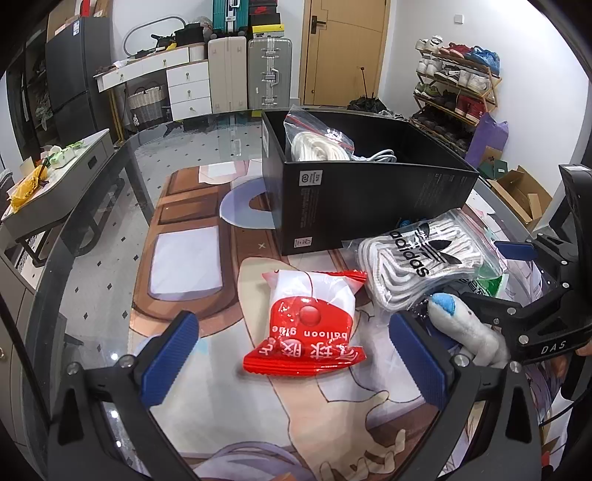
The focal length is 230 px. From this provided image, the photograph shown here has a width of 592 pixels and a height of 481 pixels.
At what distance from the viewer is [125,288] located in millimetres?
146

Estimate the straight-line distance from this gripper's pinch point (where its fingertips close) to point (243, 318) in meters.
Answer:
0.033

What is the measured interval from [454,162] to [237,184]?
8.81 inches

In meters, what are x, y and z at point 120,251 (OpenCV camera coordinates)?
(-0.169, 0.005, 0.174)

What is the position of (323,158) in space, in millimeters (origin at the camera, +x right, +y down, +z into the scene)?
(25, -74, 181)

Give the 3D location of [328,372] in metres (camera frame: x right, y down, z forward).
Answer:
(0.019, 0.071, 0.113)

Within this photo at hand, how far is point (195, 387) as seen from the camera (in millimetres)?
100

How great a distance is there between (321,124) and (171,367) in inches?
9.10

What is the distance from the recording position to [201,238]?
0.175 metres

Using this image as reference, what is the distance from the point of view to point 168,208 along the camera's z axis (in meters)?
0.199

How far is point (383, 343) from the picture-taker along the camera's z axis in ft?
0.410

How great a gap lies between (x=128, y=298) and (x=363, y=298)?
0.176 m

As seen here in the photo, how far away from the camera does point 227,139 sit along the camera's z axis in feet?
1.268

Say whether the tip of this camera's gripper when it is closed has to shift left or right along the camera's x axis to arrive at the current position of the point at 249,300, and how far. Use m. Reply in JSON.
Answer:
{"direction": "left", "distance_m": 0.029}

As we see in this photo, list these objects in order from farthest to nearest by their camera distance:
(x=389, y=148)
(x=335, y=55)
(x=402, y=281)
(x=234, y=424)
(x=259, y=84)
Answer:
1. (x=335, y=55)
2. (x=259, y=84)
3. (x=389, y=148)
4. (x=402, y=281)
5. (x=234, y=424)

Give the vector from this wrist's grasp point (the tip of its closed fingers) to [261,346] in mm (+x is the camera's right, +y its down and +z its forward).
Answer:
(-16, 14, -28)

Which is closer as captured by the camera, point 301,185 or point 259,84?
point 301,185

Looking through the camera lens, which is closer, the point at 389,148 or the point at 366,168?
the point at 366,168

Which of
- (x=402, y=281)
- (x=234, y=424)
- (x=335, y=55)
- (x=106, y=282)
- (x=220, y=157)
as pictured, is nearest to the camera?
(x=234, y=424)

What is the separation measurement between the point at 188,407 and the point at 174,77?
6.599 feet

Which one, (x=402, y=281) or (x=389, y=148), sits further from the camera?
(x=389, y=148)

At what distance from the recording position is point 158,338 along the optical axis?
2.92 inches

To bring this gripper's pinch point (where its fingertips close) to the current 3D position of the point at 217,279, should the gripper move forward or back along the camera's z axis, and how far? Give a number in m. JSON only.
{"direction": "forward", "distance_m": 0.020}

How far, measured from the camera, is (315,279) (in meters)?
0.128

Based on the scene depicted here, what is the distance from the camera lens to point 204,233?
0.179m

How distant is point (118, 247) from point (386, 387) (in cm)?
25.4
